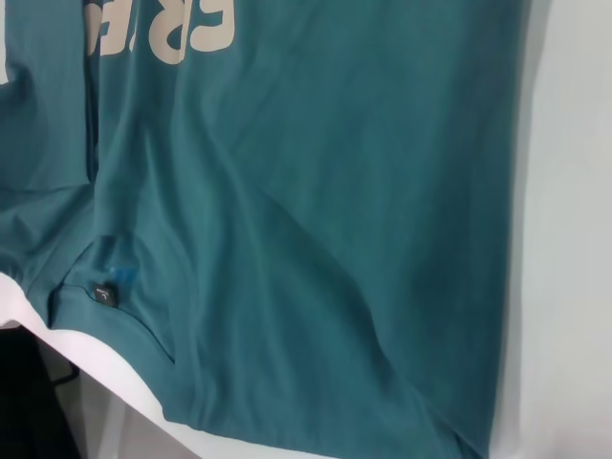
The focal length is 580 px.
Operator: camera to the point at (316, 185) longer than camera to the point at (197, 117)? (yes/no)
Robot: No.
Operator: Is the point at (108, 76) more than 6 inches from where the picture was taken? (yes/no)
Robot: Yes.
Operator: Is the point at (373, 135) out past 20 inches from the camera? (yes/no)
Robot: No.
Operator: Could you check which is nearer to the camera, the point at (345, 17) or the point at (39, 60)?
Robot: point at (345, 17)
Operator: Please compute the straight-line distance between the point at (39, 60) and the point at (362, 197). Use inches. Digits only.
Robot: 11.7
Operator: Is the separation between the point at (362, 197) and the camera under 18 inches? (yes/no)
Robot: Yes.
